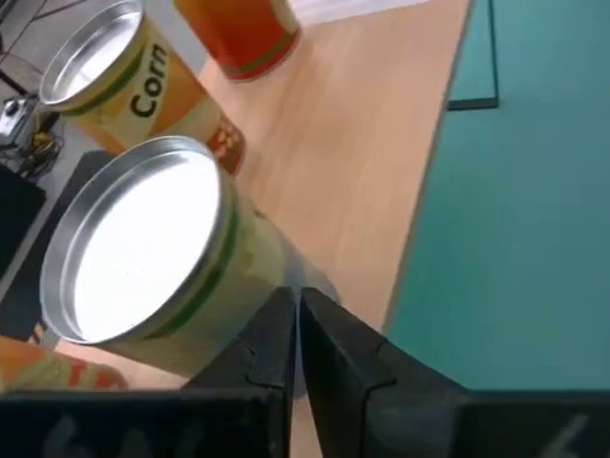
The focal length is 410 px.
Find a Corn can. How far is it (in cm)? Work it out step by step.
Location: (169, 261)
Endpoints: (95, 345), (250, 202)
Size in pixels = sqrt((250 - 95)^2 + (345 - 202)^2) = 211 px
Actual size: about 5.7 cm
Depth = focal length * actual size / size in pixels = 410 * 5.7 / 211 = 11.1 cm
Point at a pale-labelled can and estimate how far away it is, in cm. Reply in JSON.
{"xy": [121, 84], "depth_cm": 18.7}
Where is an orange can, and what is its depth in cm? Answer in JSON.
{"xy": [248, 29], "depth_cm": 26.5}
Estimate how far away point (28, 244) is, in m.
2.267
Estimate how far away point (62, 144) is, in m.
2.658
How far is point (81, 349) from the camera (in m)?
0.247
